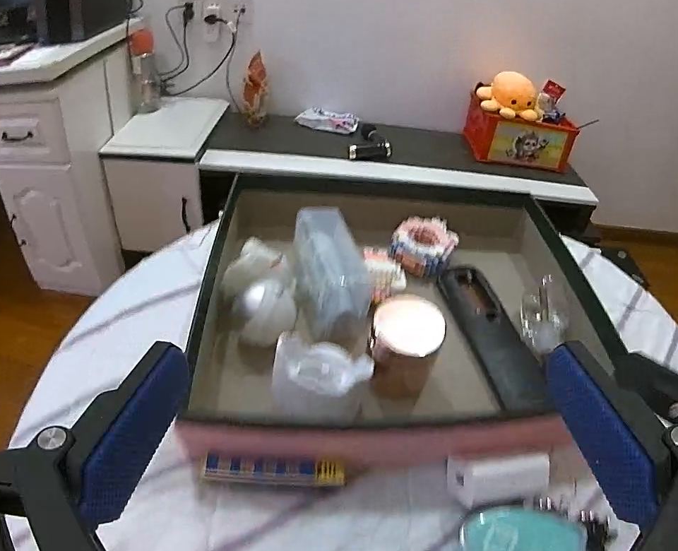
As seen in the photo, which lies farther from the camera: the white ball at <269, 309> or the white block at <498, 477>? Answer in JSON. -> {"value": "white ball"}
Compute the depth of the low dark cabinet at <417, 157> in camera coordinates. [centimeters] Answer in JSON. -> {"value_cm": 121.9}
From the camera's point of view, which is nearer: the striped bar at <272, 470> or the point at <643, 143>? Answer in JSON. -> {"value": "striped bar at <272, 470>"}
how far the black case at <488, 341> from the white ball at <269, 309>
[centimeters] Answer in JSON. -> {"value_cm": 15.9}
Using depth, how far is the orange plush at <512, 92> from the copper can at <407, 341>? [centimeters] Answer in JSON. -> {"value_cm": 112.9}
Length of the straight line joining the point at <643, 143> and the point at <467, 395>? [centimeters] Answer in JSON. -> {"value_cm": 171.7}
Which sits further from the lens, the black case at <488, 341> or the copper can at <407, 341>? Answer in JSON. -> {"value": "black case"}
